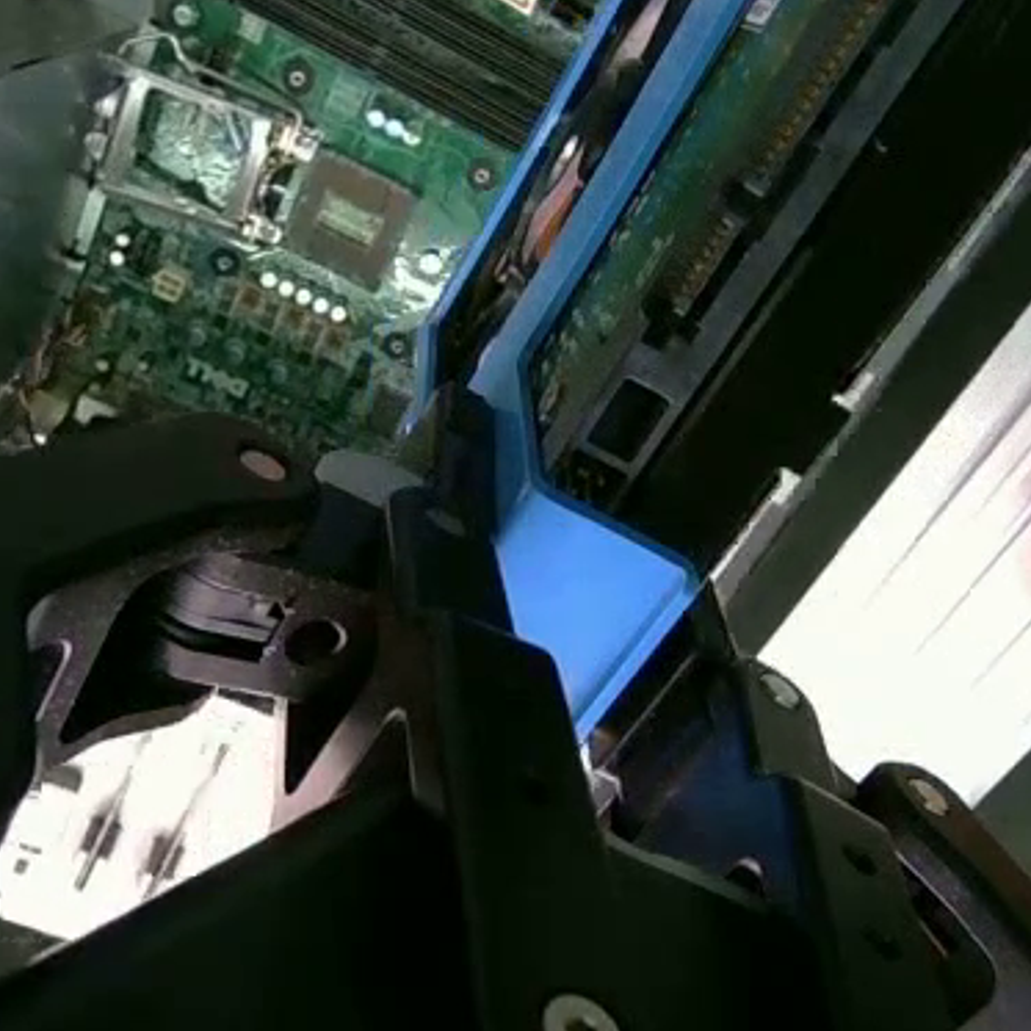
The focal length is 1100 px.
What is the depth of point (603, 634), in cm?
13.4
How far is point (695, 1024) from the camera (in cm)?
7.8
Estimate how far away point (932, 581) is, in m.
0.524
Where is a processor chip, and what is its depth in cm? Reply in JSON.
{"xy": [352, 214], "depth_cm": 41.6}
